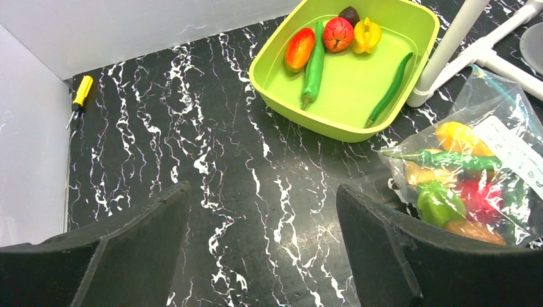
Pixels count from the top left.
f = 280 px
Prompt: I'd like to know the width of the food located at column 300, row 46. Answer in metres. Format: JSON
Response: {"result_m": 0.050}

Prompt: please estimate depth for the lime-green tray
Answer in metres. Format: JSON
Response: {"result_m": 0.588}

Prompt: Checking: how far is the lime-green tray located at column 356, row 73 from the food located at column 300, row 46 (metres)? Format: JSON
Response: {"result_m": 0.134}

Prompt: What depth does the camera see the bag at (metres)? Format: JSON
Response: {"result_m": 0.380}

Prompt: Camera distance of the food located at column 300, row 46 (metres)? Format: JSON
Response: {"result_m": 0.570}

